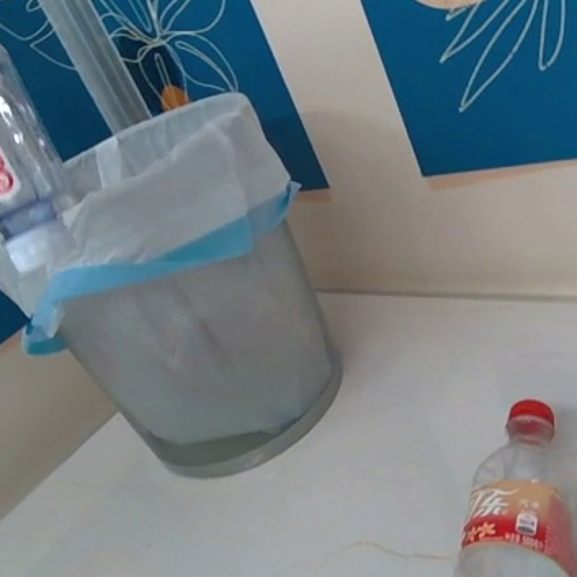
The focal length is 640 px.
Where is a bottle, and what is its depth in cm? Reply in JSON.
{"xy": [515, 566], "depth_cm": 33.9}
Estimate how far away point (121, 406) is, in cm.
58.4
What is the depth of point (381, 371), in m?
0.62
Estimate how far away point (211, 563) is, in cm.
50.2
